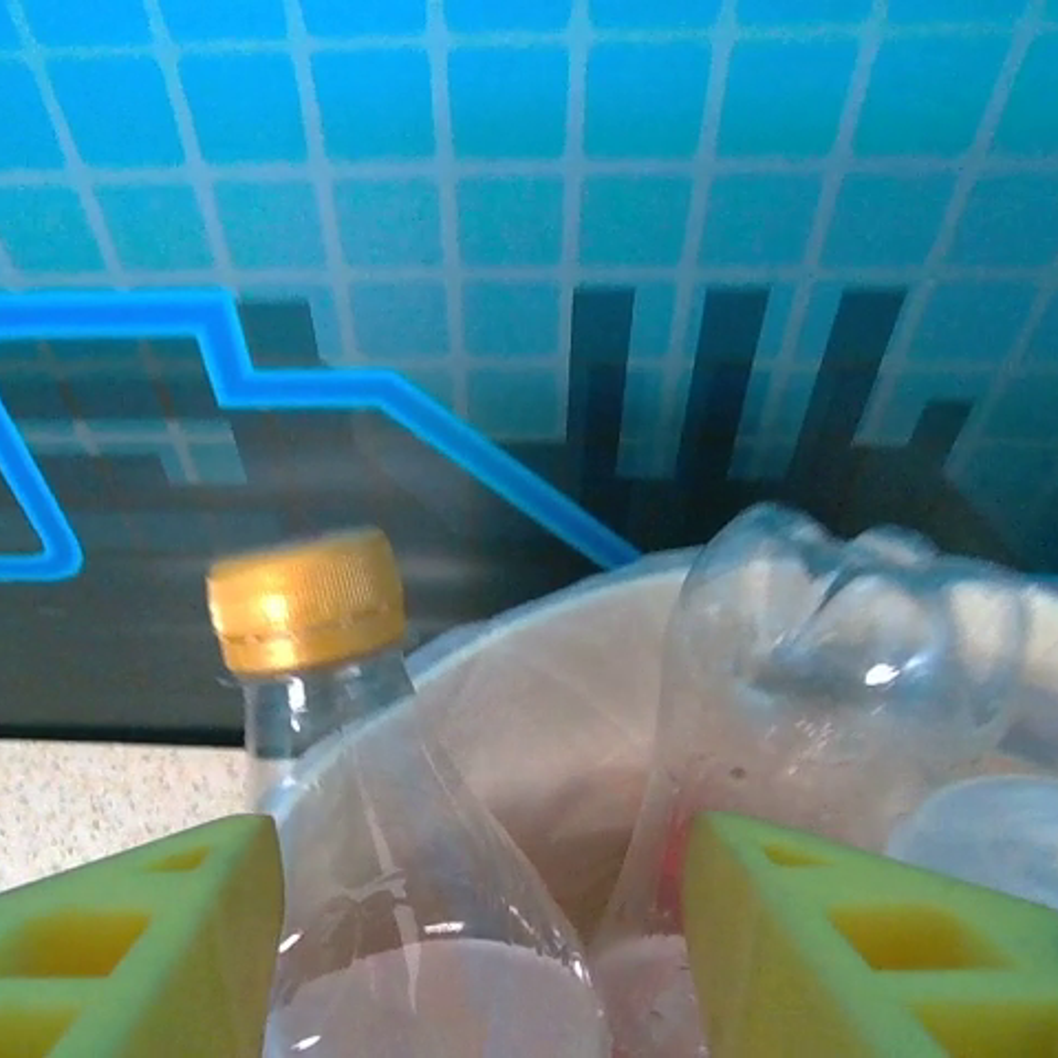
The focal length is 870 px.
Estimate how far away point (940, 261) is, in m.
0.263
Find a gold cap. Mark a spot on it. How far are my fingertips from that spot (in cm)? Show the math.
Where the fingertips would meet: pixel (481, 858), depth ≈ 9.3 cm
Gold cap: pixel (305, 605), depth ≈ 13.4 cm
Ahead = object depth - fingertip depth = 13.4 - 9.3 = 4.1 cm
Right of the fingertips ≈ -2.7 cm
Down from the fingertips ≈ -2.4 cm
Straight-line distance = √(ahead² + right² + down²) = √(4.1² + (-2.7)² + (-2.4)²) = 5.5 cm
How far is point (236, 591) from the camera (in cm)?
13.6
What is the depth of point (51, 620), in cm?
43.3
